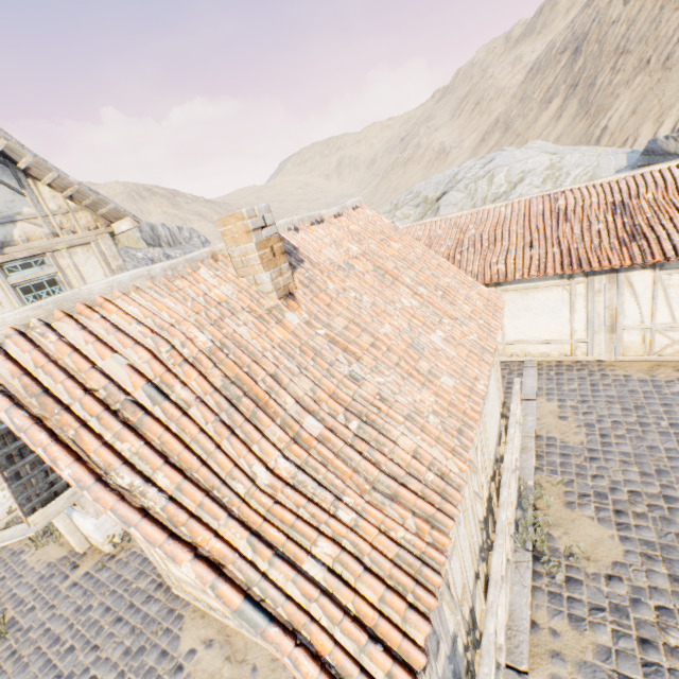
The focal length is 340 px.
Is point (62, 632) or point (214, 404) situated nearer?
point (214, 404)

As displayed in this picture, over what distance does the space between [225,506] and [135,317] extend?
83.0 inches

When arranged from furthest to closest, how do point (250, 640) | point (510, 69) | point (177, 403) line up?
point (510, 69)
point (250, 640)
point (177, 403)

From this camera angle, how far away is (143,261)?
36875 millimetres

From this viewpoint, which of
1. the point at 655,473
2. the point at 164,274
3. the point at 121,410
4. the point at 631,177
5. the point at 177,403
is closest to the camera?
the point at 121,410

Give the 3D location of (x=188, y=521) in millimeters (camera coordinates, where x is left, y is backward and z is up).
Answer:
(1102, -2475, -1326)

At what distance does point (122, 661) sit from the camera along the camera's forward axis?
593 cm

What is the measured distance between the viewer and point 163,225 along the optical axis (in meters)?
48.1

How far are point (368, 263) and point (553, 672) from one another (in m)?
6.44

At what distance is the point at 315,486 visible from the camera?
9.92 feet

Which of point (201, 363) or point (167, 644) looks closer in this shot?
point (201, 363)

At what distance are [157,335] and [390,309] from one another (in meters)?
3.56

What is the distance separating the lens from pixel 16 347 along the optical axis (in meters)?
2.82

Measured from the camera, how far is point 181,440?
9.37ft

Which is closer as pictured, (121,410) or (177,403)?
(121,410)

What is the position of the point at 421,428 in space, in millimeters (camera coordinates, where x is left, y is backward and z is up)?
(-996, -4113, -1073)

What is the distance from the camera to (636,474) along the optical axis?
6.43 m

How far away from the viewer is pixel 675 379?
8.34m

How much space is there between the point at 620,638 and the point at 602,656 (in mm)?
364

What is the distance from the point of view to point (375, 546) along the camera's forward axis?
9.53 feet

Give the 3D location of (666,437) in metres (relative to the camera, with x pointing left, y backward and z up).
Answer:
(-6.71, -6.96, -2.01)

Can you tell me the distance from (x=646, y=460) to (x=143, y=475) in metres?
8.60

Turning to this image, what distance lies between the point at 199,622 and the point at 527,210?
13.5 metres
